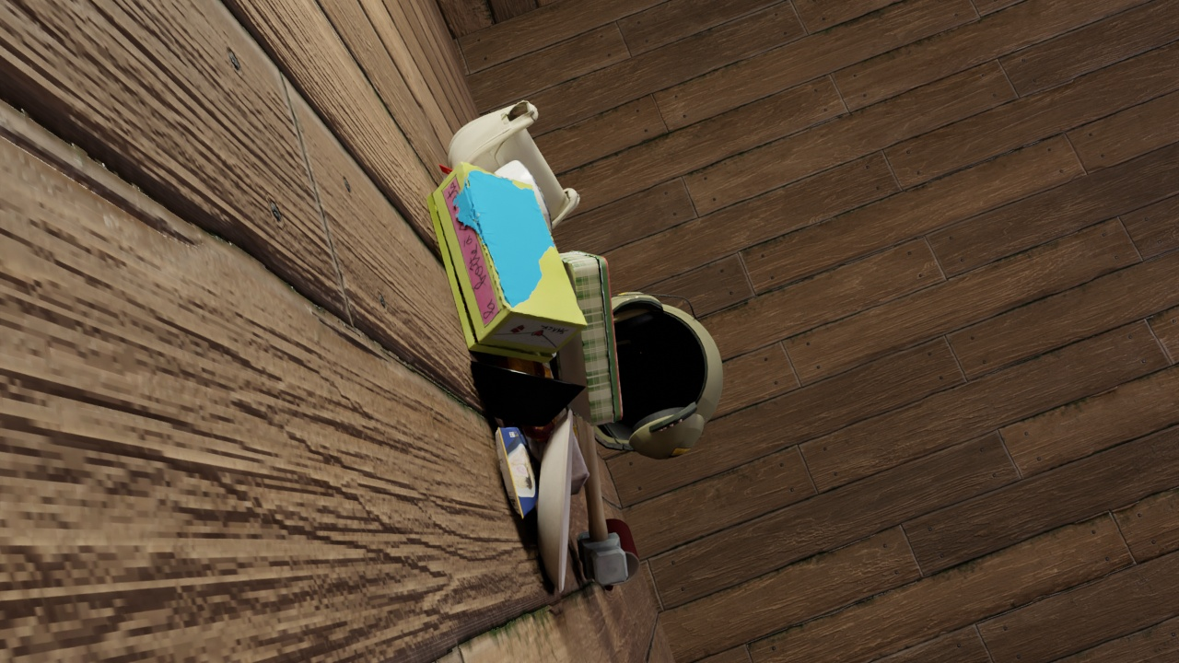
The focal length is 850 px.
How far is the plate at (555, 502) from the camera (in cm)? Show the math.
Endpoints: (563, 413), (554, 592)
True size ≈ 18.9 cm
Size in pixels = √((563 - 554)² + (592 - 413)²) = 179 px
Depth = focal length × true size / size in pixels = 850 × 18.9 / 179 = 89.7 cm
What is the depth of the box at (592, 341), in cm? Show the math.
Endpoints: (577, 251), (593, 426)
True size ≈ 21.6 cm
Size in pixels = √((593 - 577)² + (426 - 251)²) = 176 px
Depth = focal length × true size / size in pixels = 850 × 21.6 / 176 = 104.3 cm
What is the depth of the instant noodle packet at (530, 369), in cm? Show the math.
Endpoints: (519, 358), (541, 443)
True size ≈ 10.7 cm
Size in pixels = √((541 - 519)² + (443 - 358)²) = 88 px
Depth = focal length × true size / size in pixels = 850 × 10.7 / 88 = 103.4 cm
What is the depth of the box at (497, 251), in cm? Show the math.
Endpoints: (463, 163), (537, 361)
True size ≈ 24.4 cm
Size in pixels = √((537 - 463)² + (361 - 163)²) = 211 px
Depth = focal length × true size / size in pixels = 850 × 24.4 / 211 = 98.3 cm
